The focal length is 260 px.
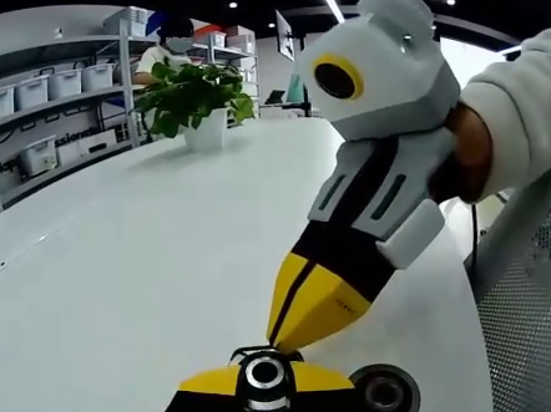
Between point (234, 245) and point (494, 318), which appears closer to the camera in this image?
point (494, 318)

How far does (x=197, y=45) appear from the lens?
2.991 metres

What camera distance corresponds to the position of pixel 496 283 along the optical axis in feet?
0.569

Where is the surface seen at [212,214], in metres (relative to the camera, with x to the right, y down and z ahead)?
(-0.083, 0.010, 0.340)

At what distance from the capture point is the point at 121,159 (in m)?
0.891

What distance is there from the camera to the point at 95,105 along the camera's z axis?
7.397 feet

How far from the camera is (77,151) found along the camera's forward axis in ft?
6.224

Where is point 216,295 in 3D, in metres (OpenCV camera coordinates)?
(-0.047, 0.070, 0.195)

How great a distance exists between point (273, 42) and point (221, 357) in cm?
631.5

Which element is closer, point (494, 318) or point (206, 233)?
point (494, 318)

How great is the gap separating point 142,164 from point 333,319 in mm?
769

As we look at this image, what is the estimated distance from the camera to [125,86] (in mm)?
2004

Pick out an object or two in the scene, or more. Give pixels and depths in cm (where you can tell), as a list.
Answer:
- potted plant [192, 95]: 68.5 cm
- small metal wheel [264, 385]: 10.2 cm
- thin black rubber ring [251, 351]

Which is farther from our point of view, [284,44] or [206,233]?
[284,44]

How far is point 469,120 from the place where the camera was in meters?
0.113

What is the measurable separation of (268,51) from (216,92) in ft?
18.209

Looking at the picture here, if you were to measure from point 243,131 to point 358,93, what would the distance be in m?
1.091

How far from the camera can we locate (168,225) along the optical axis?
317 millimetres
